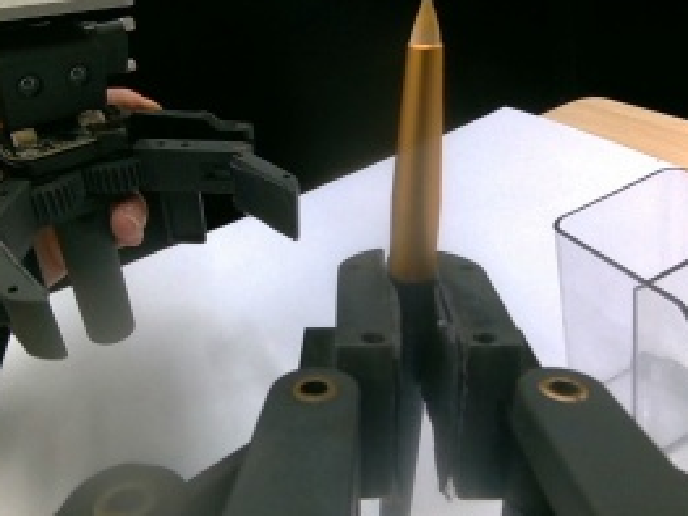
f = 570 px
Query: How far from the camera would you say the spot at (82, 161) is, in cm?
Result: Relative to the camera, the spot at (82, 161) sits at a depth of 22.5 cm.
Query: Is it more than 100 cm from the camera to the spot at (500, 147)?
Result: no
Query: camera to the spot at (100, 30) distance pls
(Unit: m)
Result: From the lens, the spot at (100, 30) is about 0.224 m away.
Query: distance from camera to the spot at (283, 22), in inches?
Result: The spot at (283, 22) sits 33.1 in from the camera.
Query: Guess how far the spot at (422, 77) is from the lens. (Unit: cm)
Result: The spot at (422, 77) is at a depth of 8.7 cm.
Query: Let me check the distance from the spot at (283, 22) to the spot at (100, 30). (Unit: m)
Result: In the real scene, the spot at (283, 22) and the spot at (100, 30) are separated by 0.669 m, point to point.
